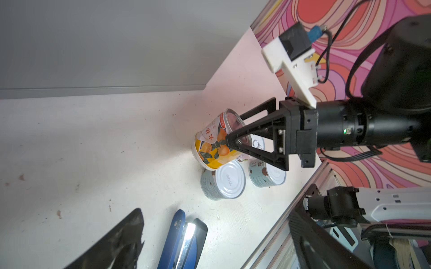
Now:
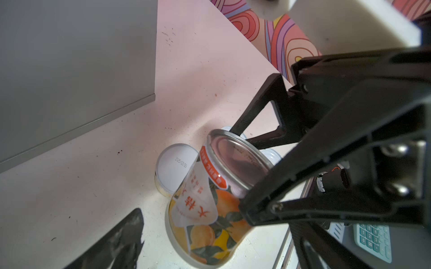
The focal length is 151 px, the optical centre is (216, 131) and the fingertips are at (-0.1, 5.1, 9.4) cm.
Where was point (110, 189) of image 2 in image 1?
[163, 137]
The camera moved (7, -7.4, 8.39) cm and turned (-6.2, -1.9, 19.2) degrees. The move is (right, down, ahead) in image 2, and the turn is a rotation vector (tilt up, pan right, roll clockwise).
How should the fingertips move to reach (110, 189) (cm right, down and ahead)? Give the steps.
Match in image 1: (163, 137)
Lens distortion: small
With the camera's turn undone = (163, 137) rotated by (6.2, 1.9, -19.2) degrees = (171, 137)
Parallax in x = 171 − 110 = 61 px
Pixels from centre = 171 − 216 = -45 px
Depth = (focal length × move right − pixels from centre × move ahead) / parallax = (151 × 7 − (-45) × 8.39) / 61 = (1057 − (-377.55)) / 61 = 1434.55 / 61 = 23.5 cm
Right of the camera ≈ -16.6 cm
Down from the camera ≈ 8.4 cm
Offset = (right, down, depth) − fingertips = (-16.6, 8.4, 23.5) − (-0.1, 5.1, 9.4) = (-16.5, 3.3, 14.1) cm
Is that point where the fingertips would close? no
